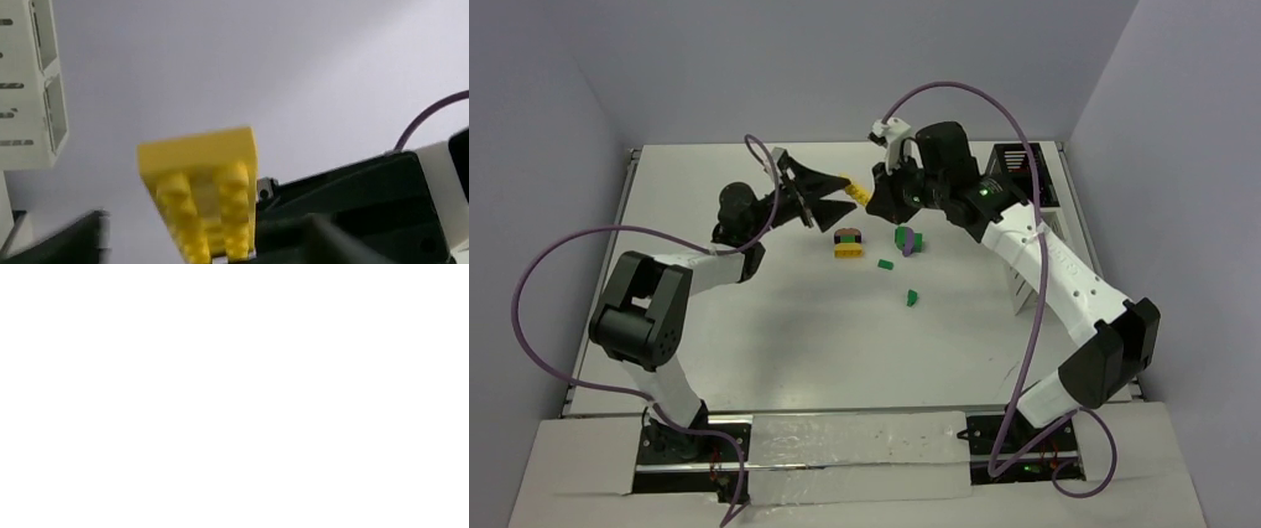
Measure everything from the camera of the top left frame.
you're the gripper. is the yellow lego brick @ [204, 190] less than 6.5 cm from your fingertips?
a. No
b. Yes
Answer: b
